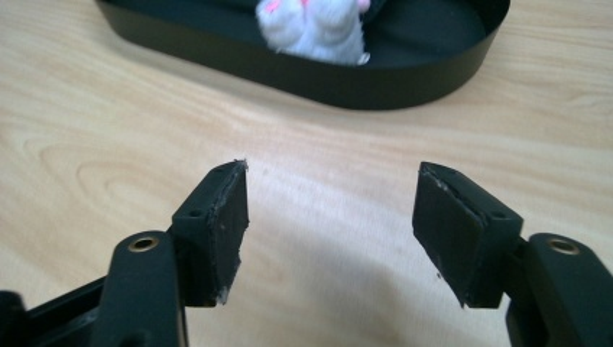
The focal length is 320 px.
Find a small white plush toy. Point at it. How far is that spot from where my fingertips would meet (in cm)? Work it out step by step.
Where the fingertips would meet: pixel (330, 191), depth ≈ 11.2 cm
Small white plush toy: pixel (311, 28), depth ≈ 15.0 cm
Forward = object depth - fingertip depth = 15.0 - 11.2 = 3.8 cm
Right of the fingertips ≈ -0.6 cm
Down from the fingertips ≈ -7.6 cm
Straight-line distance = sqrt(forward^2 + right^2 + down^2) = sqrt(3.8^2 + (-0.6)^2 + (-7.6)^2) = 8.5 cm
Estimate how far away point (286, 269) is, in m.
0.129
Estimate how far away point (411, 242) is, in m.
0.132
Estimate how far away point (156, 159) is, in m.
0.165
